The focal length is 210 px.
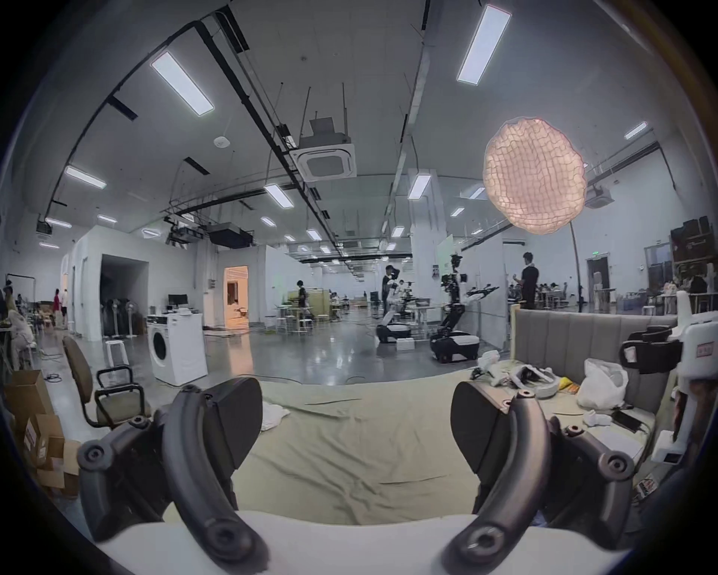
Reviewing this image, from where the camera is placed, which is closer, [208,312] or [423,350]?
[423,350]

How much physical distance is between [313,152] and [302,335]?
14.696 ft

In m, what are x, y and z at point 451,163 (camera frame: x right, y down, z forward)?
(3.053, -4.125, 5.804)

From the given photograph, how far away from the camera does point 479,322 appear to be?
3.49 m

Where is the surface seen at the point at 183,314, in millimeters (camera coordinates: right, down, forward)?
(-2090, 308, 1934)

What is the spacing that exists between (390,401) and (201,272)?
807.6 cm

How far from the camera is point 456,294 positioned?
2.79 meters

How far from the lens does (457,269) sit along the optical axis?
9.508ft

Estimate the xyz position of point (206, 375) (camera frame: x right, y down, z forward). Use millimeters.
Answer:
(-2071, 1181, 2221)

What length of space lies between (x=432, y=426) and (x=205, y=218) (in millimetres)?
8780

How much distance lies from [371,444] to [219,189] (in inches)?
326.49

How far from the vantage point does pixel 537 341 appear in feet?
3.11

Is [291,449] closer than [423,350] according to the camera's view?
Yes

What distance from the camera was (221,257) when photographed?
6970mm

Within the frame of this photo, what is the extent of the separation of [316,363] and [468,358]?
2258 mm

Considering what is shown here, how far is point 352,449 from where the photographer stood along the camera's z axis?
22.36 inches

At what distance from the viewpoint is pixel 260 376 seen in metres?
2.54

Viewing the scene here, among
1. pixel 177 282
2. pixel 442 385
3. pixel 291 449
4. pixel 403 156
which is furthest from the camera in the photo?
pixel 177 282

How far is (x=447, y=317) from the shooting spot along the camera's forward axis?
2.91 m

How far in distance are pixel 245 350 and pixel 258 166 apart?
205.46 inches

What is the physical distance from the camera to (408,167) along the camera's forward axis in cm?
618.5

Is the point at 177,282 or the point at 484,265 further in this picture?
the point at 177,282

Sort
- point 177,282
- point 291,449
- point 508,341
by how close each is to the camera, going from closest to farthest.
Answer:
point 291,449
point 508,341
point 177,282
